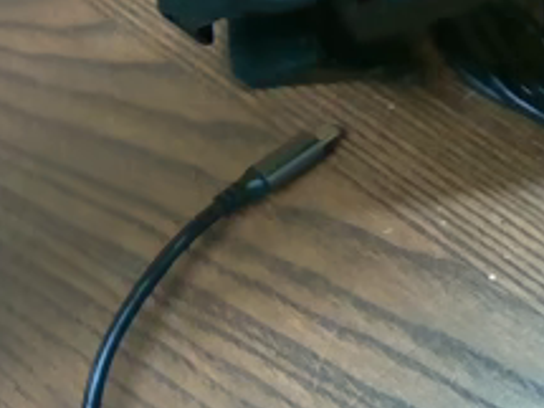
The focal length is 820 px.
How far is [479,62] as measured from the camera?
0.776 ft

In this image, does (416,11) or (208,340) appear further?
(208,340)

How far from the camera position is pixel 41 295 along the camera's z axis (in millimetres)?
256

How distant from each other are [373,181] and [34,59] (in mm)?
135

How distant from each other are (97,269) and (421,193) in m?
0.100

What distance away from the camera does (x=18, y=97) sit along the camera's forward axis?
0.295 meters

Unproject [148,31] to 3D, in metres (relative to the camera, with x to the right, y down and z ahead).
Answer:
(-0.041, -0.058, 0.293)

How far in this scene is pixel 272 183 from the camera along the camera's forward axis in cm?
24.8

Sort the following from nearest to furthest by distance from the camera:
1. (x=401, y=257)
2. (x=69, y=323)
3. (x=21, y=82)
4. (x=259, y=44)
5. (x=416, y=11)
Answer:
(x=416, y=11) < (x=259, y=44) < (x=401, y=257) < (x=69, y=323) < (x=21, y=82)

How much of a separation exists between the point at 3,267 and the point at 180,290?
61mm

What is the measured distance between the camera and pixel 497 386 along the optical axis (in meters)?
0.204

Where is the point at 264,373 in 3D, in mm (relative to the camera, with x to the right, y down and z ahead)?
(-2, 47, 223)

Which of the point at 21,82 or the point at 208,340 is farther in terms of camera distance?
the point at 21,82

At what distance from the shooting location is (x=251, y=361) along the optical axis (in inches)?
8.91

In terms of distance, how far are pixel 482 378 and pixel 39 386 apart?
0.127m

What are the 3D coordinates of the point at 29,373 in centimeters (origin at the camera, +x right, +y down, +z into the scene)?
(-7.0, 5.0, 24.5)

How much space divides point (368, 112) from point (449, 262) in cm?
5.6

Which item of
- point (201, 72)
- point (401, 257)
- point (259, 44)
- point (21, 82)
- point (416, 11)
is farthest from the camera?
point (21, 82)

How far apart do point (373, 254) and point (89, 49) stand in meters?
0.131

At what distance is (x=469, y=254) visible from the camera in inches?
8.74

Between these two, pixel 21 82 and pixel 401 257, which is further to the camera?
pixel 21 82

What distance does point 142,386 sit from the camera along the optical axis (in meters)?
0.232

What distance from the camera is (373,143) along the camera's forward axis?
0.810ft
